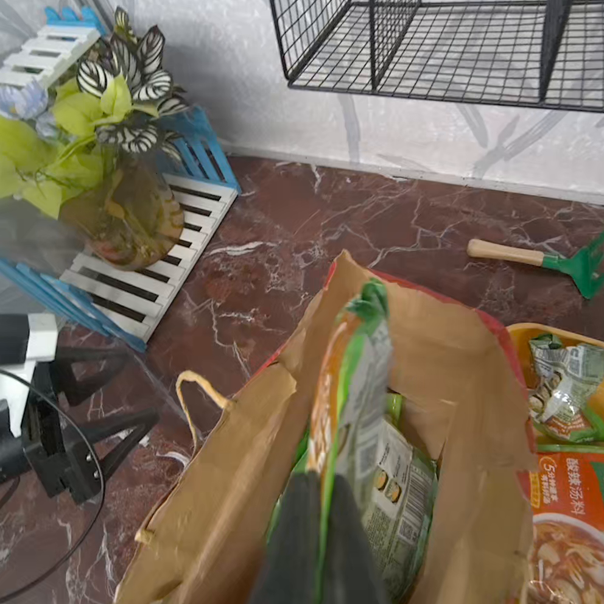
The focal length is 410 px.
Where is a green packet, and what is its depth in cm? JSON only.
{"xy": [570, 368], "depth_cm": 38.5}
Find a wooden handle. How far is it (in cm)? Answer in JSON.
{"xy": [481, 249], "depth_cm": 53.5}
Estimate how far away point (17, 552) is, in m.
0.48
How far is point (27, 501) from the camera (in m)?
0.51
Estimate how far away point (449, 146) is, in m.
0.63
